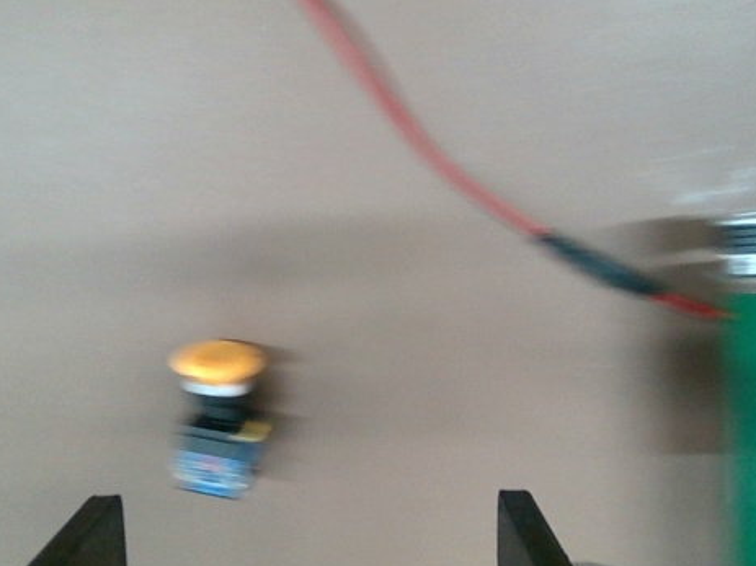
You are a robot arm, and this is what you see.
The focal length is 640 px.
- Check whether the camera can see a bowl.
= no
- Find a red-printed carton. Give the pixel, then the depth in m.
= no red-printed carton in view
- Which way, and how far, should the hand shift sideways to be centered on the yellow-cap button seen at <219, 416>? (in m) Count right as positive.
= -0.06
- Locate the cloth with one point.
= not in view
